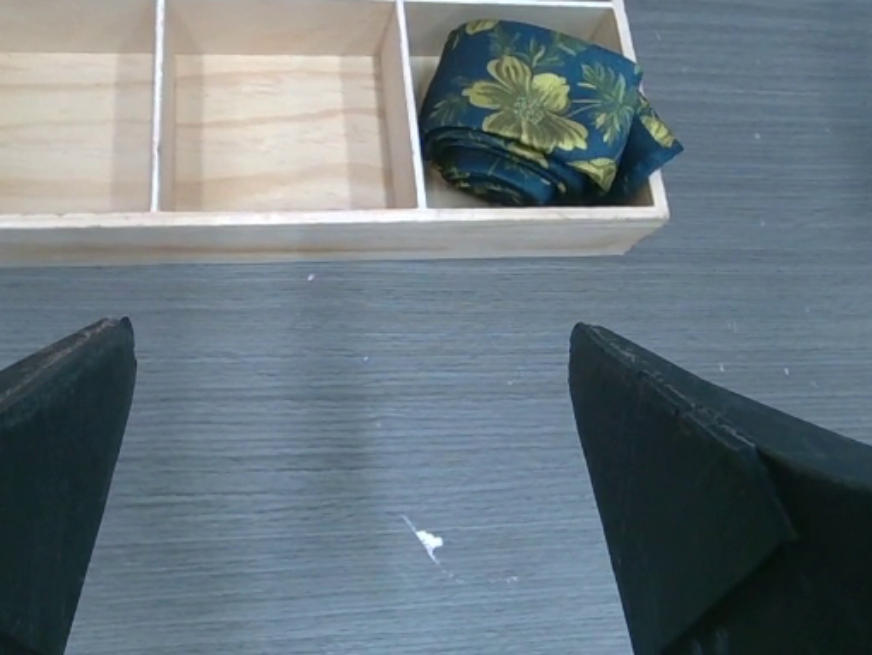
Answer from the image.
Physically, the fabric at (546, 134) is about 109 mm in length.
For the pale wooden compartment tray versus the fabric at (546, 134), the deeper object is the pale wooden compartment tray.
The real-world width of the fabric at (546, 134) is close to 74 mm.
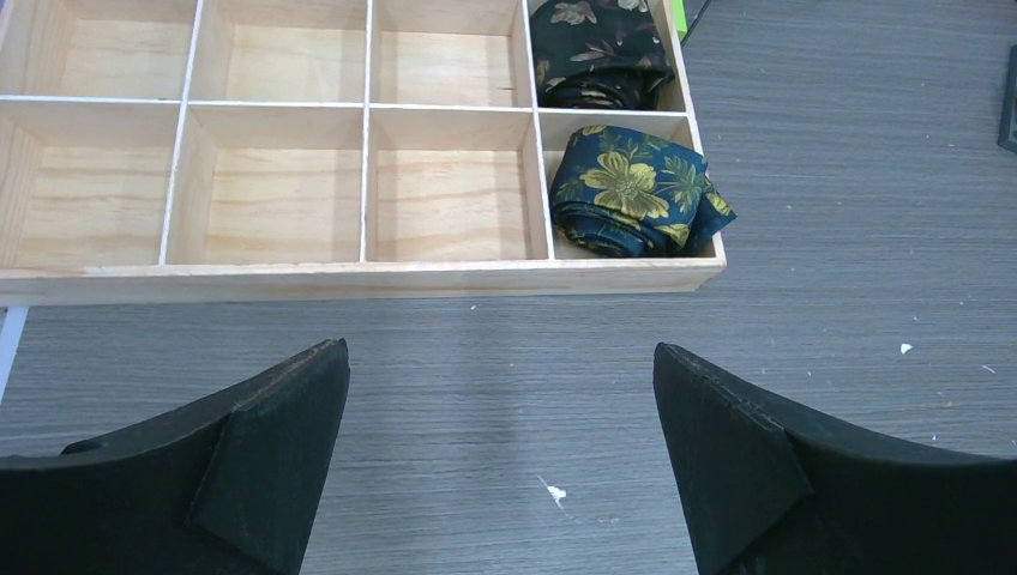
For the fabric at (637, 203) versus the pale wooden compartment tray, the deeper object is the pale wooden compartment tray.
